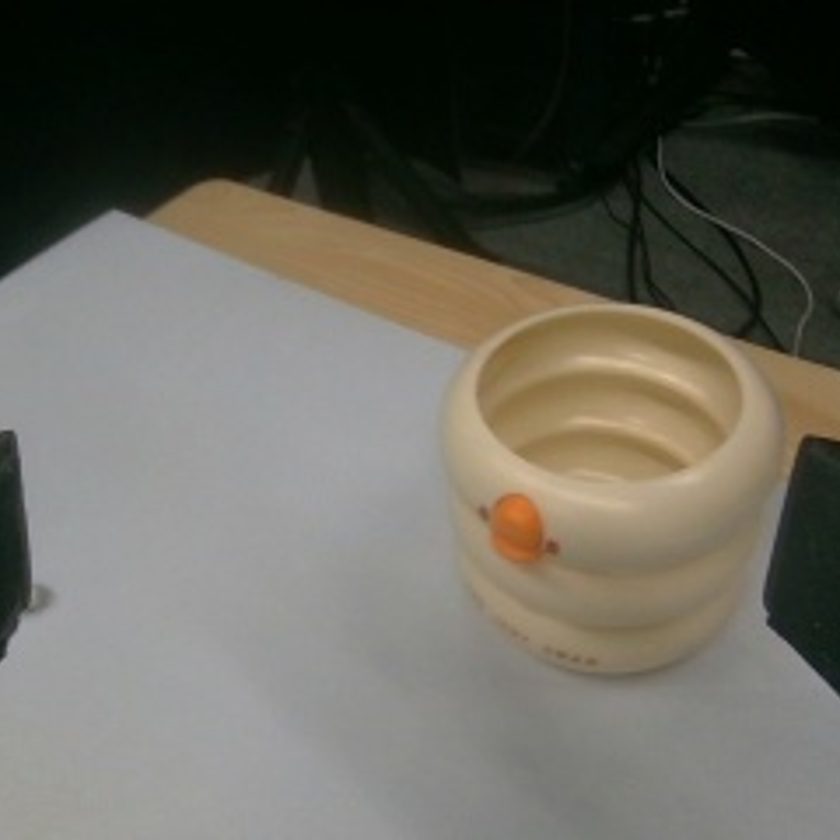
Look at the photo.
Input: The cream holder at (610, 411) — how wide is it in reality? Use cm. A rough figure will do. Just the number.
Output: 9
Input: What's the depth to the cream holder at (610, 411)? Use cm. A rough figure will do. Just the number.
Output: 29
